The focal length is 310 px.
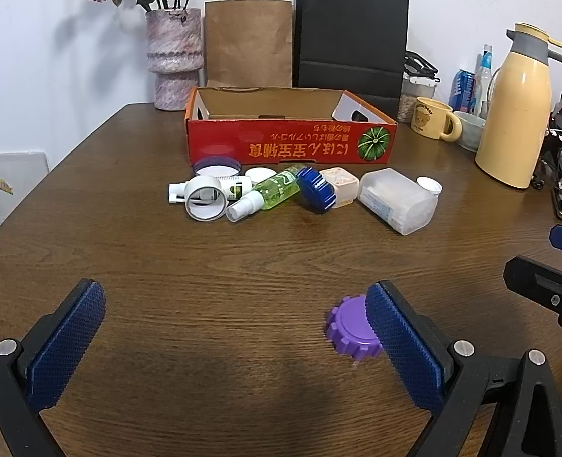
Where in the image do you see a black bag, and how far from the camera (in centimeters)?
(352, 38), 56.8 centimeters

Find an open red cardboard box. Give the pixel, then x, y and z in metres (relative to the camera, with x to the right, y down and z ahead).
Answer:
[290, 144], at (0.014, -0.119, 0.430)

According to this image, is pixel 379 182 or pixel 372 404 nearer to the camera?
pixel 372 404

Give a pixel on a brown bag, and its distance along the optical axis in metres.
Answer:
(248, 41), 0.593 metres

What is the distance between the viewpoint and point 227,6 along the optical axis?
21.72 inches

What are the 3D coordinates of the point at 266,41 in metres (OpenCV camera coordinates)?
(-0.020, -0.410, 0.594)

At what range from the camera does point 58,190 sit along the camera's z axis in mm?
341

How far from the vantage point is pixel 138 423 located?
15.3 centimetres

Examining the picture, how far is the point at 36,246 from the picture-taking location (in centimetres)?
25.4

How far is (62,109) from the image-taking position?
67.7cm

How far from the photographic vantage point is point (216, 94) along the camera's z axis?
22.22 inches

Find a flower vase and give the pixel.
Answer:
(173,58)

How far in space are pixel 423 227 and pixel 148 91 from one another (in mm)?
708

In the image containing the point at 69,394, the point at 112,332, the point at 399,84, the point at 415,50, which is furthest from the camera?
the point at 415,50

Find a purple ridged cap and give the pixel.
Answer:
(352, 330)

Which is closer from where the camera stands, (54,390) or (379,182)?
(54,390)

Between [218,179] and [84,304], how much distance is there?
26.5 centimetres

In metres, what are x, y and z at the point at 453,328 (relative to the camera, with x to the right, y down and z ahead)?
(0.156, 0.092, 0.235)

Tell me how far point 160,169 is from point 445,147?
58.5cm

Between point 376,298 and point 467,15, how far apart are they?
3.124 ft

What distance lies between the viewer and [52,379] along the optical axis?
0.194 feet

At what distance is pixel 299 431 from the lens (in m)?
0.166
